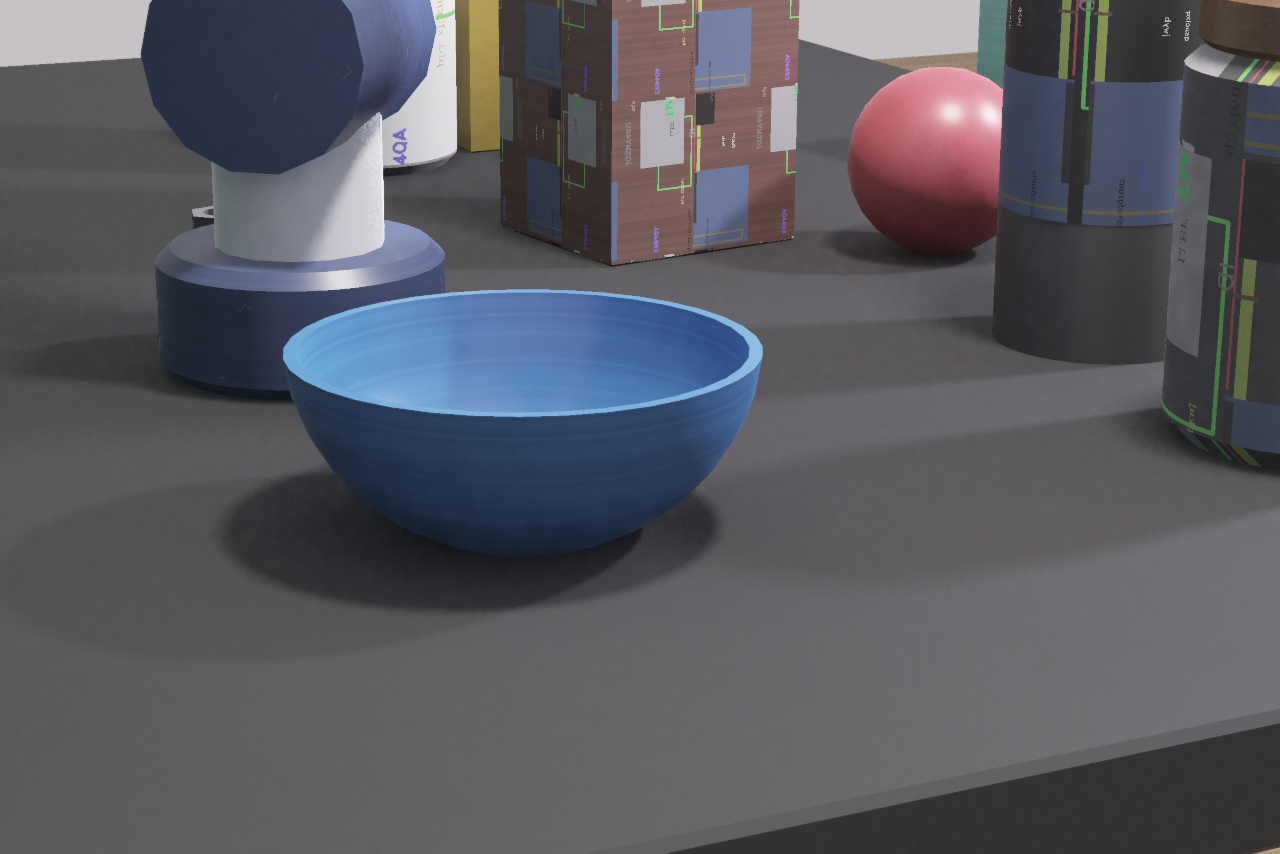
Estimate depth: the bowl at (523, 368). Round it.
~64 cm.

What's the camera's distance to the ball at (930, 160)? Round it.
~83 cm.

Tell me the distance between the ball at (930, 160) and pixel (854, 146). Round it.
~3 cm.

